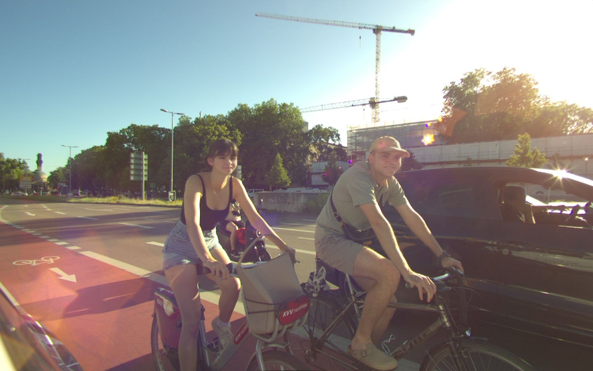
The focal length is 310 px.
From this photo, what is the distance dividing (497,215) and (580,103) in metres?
72.6

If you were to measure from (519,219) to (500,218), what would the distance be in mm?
218

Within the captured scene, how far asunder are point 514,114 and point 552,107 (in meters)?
15.9

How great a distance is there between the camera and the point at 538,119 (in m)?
45.6

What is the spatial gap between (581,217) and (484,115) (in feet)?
179

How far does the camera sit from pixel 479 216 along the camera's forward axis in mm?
2820

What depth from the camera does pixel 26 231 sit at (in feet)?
38.0

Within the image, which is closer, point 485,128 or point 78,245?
point 78,245

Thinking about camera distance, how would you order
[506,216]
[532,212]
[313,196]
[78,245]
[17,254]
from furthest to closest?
[78,245]
[17,254]
[532,212]
[506,216]
[313,196]

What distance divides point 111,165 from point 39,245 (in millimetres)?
81602

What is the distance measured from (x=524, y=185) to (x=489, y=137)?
5404 centimetres

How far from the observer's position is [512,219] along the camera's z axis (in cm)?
261

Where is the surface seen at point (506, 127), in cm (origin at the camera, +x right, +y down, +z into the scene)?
(4009, -1032, 5744)

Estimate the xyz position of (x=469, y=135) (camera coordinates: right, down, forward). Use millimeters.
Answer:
(29302, -7783, 50939)

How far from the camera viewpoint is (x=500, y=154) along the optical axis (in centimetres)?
4133

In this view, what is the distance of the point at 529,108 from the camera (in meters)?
47.4

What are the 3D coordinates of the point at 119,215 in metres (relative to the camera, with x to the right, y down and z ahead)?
(-10.62, 1.85, 19.05)

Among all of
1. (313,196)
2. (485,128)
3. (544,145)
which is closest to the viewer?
(313,196)

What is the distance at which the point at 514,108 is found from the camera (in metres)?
46.4

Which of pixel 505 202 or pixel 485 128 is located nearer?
pixel 505 202

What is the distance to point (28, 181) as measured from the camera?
6834cm

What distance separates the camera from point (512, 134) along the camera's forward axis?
1950 inches
